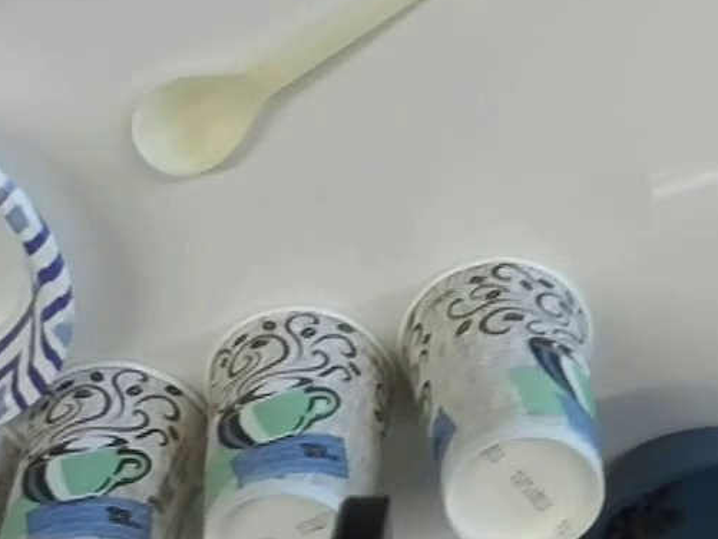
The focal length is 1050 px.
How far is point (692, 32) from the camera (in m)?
0.413
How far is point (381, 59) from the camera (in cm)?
40.9
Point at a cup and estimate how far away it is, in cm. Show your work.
Position in the image: (498, 317)
Edge pixels: (422, 414), (593, 402)
Size in pixels = √((593 − 422)² + (414 − 402)²) = 171 px
Actual size ≈ 6.7 cm
Distance = focal length × actual size ÷ size in pixels = 1050 × 6.7 ÷ 171 = 41.1 cm
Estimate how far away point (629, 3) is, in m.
0.405
